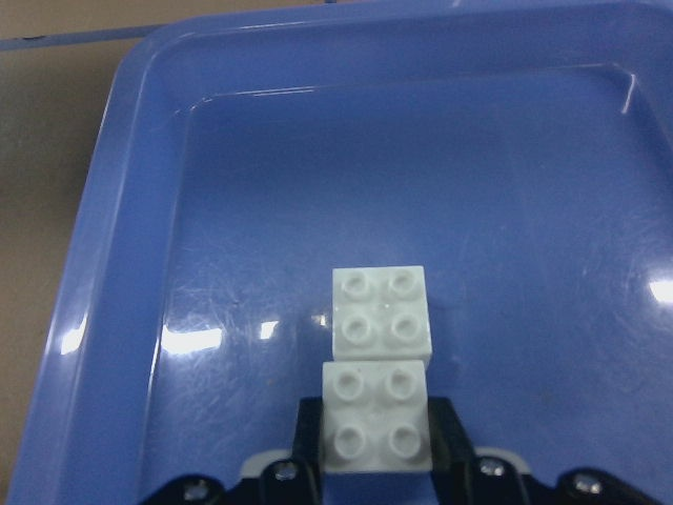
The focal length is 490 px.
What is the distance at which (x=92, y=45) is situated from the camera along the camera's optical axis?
27.8cm

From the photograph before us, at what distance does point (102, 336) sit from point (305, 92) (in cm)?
14.8

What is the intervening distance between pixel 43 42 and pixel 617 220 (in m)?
0.318

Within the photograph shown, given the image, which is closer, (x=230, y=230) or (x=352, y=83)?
(x=230, y=230)

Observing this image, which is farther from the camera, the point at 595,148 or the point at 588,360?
the point at 595,148

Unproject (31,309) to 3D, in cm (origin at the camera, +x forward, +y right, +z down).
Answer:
(19.5, -12.5, 2.4)

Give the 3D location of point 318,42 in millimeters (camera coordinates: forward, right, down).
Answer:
(227, -12, -97)

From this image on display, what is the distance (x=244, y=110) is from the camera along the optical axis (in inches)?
9.43

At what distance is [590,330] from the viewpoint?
17.3 centimetres

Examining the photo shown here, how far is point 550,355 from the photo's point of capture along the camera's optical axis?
0.169m

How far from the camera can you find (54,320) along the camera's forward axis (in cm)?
15.7

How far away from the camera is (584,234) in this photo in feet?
0.631

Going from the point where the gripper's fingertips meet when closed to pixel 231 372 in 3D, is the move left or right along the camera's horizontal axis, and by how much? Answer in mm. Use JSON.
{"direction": "left", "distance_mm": 51}

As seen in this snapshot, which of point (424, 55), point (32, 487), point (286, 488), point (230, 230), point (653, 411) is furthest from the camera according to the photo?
point (424, 55)

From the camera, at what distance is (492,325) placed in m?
0.176

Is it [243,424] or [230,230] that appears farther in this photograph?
[230,230]

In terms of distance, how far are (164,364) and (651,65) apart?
249 millimetres

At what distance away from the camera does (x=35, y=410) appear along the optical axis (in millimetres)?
143

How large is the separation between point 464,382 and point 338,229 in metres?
0.077

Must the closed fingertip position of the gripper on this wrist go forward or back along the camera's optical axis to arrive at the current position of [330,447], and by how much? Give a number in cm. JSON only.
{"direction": "back", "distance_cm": 2.0}

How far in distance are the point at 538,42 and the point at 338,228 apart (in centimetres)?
13.3

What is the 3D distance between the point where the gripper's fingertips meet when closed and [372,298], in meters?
0.044

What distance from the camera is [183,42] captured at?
0.736 feet

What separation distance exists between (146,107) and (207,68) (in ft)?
0.131

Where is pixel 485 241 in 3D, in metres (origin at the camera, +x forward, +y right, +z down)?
(0.194, 0.057, -0.003)

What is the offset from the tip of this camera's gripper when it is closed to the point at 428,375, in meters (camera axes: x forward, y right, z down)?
(0.010, 0.019, -0.016)

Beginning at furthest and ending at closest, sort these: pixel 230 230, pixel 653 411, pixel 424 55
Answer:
pixel 424 55, pixel 230 230, pixel 653 411
